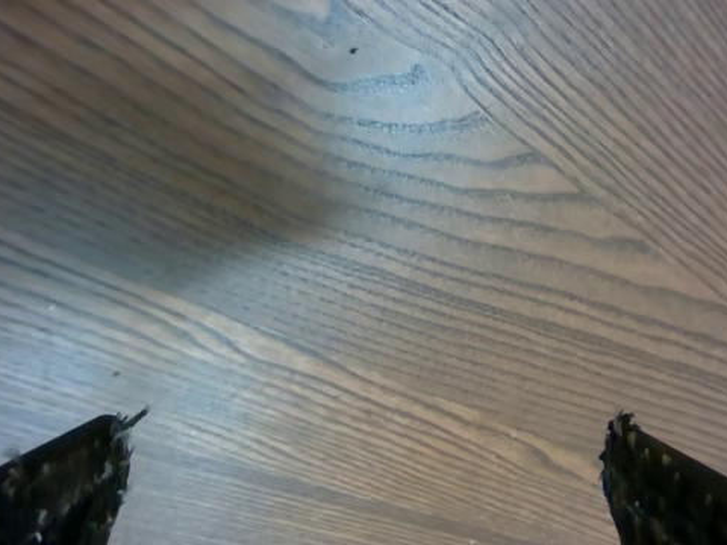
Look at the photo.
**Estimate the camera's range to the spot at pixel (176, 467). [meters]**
The spot at pixel (176, 467) sits about 0.227 m away.

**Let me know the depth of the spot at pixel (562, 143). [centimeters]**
20.4 cm or so.

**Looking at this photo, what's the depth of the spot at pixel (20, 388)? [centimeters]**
Roughly 19.3 cm from the viewpoint.

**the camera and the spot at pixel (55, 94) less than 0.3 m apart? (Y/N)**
Y

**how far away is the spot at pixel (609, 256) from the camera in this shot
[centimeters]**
The depth is 23.6 cm.

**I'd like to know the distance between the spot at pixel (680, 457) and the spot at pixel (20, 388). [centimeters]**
Estimated: 21.8 cm.

